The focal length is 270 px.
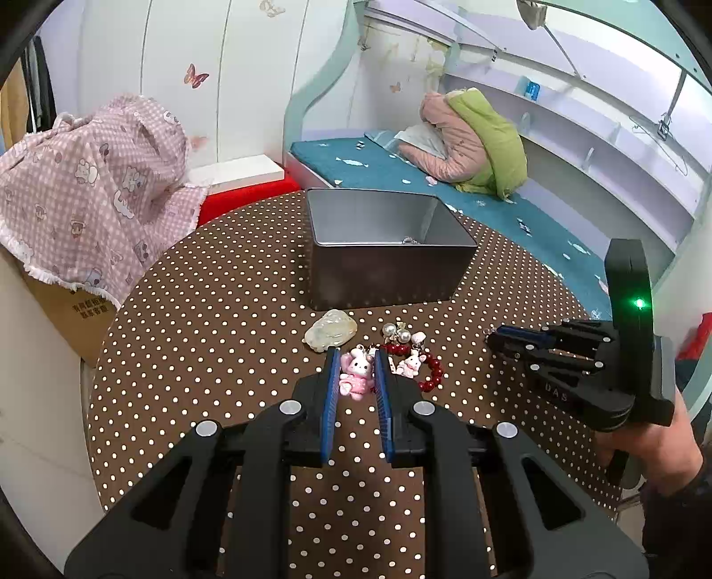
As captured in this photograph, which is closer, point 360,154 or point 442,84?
point 360,154

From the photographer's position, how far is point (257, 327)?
208 millimetres

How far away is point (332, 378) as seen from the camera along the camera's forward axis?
0.291ft

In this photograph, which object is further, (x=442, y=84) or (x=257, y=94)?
(x=442, y=84)

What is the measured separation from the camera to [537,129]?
45.76 inches

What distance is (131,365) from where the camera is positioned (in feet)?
0.507

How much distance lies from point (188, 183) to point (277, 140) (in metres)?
0.589

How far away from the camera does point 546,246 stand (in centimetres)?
103.6

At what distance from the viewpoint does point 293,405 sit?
2.83 inches

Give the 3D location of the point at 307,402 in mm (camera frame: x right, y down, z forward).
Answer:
(-15, 35, 76)

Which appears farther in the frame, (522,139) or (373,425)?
(522,139)

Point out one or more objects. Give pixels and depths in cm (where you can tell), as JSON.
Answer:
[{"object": "red bead bracelet", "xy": [434, 372]}, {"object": "pink checked cloth", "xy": [89, 187]}, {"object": "polka-dot table", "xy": [213, 338], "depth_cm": 19.2}, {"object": "grey metal tin", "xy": [382, 249], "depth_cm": 19.7}, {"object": "teal sheet", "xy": [422, 189]}, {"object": "pale jade stone", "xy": [330, 336], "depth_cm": 20.4}]

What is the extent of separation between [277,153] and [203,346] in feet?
4.843

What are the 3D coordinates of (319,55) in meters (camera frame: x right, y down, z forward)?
(-0.197, -1.241, 1.062)

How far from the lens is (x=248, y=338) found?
19.9cm

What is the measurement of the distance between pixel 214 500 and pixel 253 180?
127.6cm

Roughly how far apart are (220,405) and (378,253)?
156 millimetres

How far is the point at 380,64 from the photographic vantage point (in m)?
1.261
